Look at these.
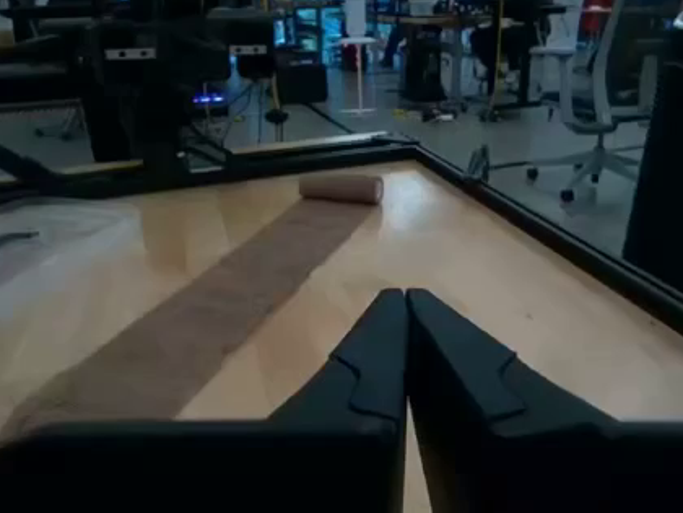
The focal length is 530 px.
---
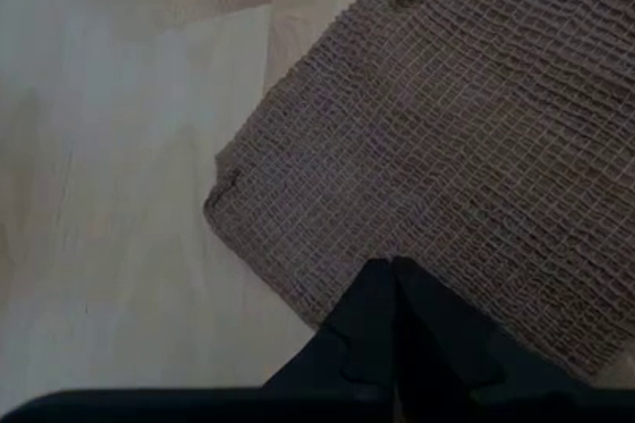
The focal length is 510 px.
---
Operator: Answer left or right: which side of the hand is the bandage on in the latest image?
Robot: Right.
